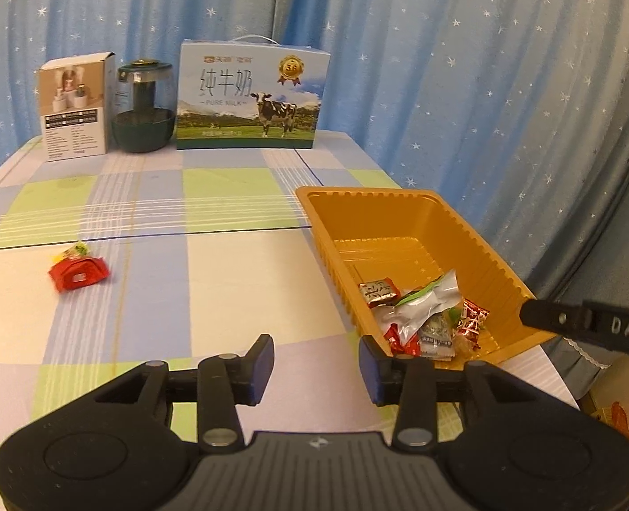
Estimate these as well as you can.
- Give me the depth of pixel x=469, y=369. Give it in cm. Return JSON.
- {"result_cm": 8.8}
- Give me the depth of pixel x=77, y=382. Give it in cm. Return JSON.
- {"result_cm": 21.2}
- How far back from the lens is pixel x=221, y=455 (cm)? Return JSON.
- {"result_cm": 5.3}
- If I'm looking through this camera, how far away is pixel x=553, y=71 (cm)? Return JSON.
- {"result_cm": 68.8}
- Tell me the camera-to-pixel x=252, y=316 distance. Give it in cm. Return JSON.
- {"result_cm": 31.2}
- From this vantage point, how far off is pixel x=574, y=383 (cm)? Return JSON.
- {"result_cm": 92.3}
